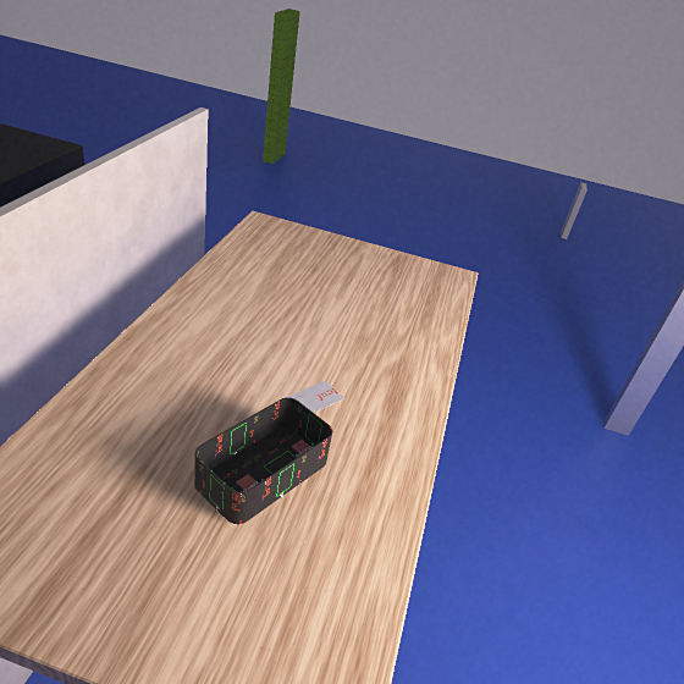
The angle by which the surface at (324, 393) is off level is 0°.
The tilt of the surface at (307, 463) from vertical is 0°.
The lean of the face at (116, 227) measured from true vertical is 0°.
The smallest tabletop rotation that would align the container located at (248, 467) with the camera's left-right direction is 48°.
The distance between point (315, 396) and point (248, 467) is 8 inches.
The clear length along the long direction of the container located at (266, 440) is 7 inches.
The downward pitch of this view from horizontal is 36°.
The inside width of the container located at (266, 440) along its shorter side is 4 inches.
